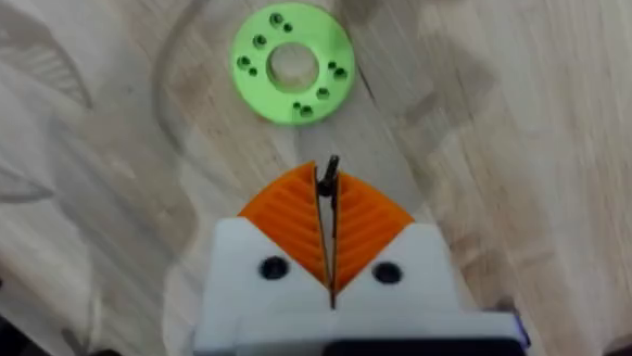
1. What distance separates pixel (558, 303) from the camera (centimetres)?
42.2 cm
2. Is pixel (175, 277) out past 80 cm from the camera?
no
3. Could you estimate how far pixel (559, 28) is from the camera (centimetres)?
28.6 cm
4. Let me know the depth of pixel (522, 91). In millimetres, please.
309 mm
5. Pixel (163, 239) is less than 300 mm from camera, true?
no
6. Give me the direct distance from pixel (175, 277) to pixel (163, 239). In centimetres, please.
4.7 cm
